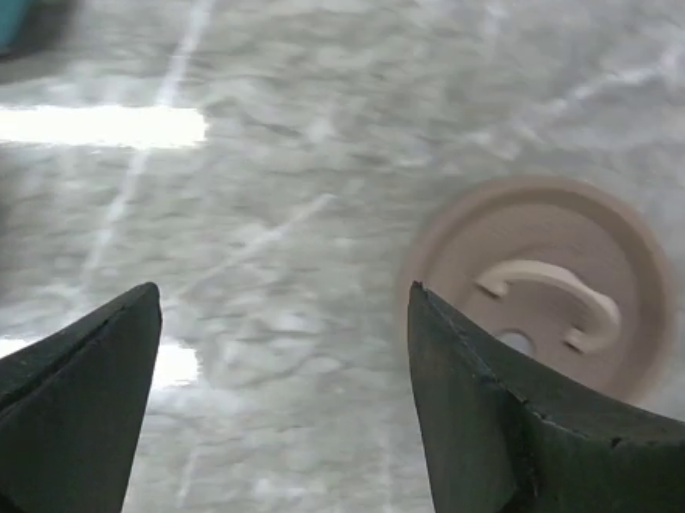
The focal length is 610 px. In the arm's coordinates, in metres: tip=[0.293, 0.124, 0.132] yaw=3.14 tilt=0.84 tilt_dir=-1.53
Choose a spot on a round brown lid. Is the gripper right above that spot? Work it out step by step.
Round brown lid: pixel (546, 261)
Where the gripper would land: (305, 257)
Gap right in the image ≈ 0.106 m
Gap up in the image ≈ -0.002 m
Image right, in the arm's axes = (cos(yaw), sin(yaw)) = (cos(3.14), sin(3.14)) = (-1.000, 0.002)
Image up, in the arm's axes = (-sin(yaw), cos(yaw)) = (-0.002, -1.000)
Move = gap right × image right + gap up × image up = 0.106 × (-1.000, 0.002) + (-0.002) × (-0.002, -1.000) = (-0.106, 0.002) m
New position = tip + move = (0.293, 0.124) + (-0.106, 0.002) = (0.187, 0.126) m
Length of the move = √((-0.106)² + 0.002²) = 0.106 m
Lined up (within 0.02 m)? 0.106 ≥ 0.02, so no
